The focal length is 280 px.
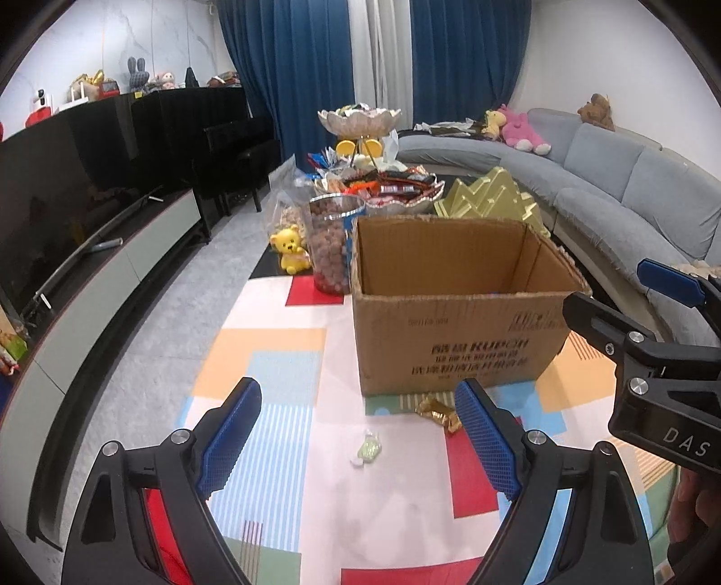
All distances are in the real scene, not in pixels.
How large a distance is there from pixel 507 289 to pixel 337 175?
1.567 ft

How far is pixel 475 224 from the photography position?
1.021 feet

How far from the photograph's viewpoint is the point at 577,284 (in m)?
0.220

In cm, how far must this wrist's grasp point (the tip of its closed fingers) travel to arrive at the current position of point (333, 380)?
21.0

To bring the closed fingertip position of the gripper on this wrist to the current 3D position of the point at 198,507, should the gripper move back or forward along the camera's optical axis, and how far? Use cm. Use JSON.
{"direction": "back", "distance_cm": 8.6}

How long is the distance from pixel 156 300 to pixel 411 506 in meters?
1.487

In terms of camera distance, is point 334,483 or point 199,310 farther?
point 199,310

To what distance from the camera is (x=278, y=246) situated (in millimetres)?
483

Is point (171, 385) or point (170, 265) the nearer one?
point (171, 385)

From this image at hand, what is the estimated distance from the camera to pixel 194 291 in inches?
47.46

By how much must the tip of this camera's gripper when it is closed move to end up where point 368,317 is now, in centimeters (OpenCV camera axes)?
(0.9, -2.6, 8.6)

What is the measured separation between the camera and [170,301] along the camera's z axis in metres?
1.163

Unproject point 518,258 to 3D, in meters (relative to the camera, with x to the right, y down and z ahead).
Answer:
(0.225, -0.067, 0.337)

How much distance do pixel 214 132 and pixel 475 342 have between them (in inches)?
69.15

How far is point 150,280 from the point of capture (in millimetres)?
1074

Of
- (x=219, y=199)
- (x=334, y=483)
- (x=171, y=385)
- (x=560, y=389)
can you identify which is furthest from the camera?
(x=219, y=199)

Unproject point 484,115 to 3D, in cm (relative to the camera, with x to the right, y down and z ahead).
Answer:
(122.7, -184.7, 201.5)

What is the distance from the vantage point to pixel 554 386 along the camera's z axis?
0.939 feet

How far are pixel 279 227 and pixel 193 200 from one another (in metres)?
1.284

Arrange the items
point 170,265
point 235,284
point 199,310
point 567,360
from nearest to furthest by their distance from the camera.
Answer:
point 567,360 < point 199,310 < point 235,284 < point 170,265

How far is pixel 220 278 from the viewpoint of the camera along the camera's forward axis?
1.273 m

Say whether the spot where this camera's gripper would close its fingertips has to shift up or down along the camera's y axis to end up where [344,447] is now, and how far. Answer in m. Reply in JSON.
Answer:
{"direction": "down", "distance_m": 0.114}

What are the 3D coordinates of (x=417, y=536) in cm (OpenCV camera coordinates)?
(5.5, 21.2, 18.5)

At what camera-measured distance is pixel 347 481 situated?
0.235 m

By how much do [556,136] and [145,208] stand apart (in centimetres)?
301.9

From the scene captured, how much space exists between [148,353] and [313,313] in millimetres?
957

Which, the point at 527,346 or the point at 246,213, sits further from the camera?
the point at 246,213
